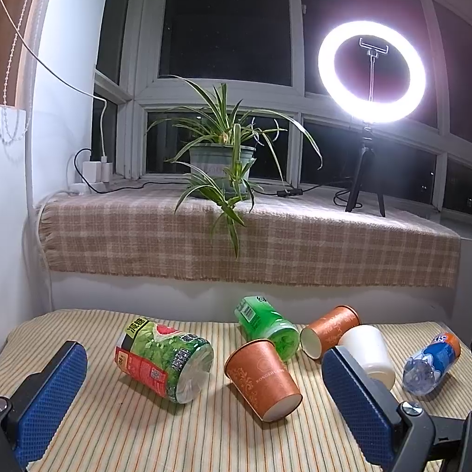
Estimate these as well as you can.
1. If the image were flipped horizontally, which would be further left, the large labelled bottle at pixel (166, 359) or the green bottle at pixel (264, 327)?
The green bottle.
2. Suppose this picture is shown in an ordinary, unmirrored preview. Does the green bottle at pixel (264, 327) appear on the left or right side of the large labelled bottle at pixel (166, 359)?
Right.
